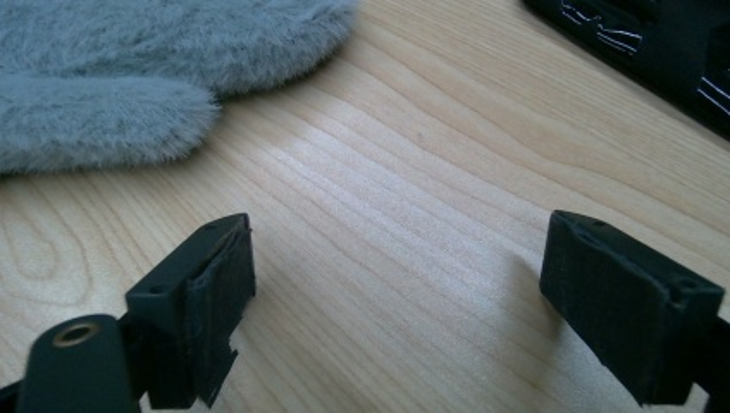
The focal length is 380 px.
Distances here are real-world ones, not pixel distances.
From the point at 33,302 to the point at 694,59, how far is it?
22.0 centimetres

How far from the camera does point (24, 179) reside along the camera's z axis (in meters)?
0.119

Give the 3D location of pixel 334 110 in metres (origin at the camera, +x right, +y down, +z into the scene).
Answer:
(-0.010, -0.034, 0.133)

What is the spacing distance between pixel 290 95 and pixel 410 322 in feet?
0.295

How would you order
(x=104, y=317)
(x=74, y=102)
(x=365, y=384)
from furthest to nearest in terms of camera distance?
1. (x=74, y=102)
2. (x=365, y=384)
3. (x=104, y=317)

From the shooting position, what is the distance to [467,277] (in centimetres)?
10.4

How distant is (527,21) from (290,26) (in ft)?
0.330

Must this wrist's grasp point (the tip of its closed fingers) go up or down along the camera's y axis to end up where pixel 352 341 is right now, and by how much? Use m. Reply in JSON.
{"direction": "down", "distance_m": 0.028}

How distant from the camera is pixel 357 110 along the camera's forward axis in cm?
13.3

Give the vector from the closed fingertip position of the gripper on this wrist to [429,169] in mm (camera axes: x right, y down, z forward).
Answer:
(12, -18, 9)

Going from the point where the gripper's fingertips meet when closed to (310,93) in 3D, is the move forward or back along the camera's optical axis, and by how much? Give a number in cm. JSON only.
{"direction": "forward", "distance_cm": 2.5}

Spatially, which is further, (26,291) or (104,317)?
(26,291)

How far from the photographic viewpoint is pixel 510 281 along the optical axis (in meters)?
0.104

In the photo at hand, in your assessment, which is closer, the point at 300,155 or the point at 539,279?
the point at 539,279

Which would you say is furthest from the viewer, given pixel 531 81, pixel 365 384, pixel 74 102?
pixel 531 81

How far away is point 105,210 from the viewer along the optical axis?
4.48 inches

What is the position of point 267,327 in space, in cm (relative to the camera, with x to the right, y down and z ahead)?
(-2.5, 3.2, 9.8)

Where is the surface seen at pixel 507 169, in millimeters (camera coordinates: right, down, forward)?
(46, -12, 122)

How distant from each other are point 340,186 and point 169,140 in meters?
0.054

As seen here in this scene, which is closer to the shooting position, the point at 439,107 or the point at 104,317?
the point at 104,317

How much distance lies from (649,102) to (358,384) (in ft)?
0.460

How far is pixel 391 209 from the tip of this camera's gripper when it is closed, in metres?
0.006

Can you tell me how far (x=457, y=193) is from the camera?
11.7 centimetres

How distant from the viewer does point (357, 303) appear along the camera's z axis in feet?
0.331

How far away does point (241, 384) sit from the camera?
9.1 centimetres

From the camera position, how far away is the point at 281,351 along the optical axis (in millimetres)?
95

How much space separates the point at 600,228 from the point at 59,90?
0.510ft
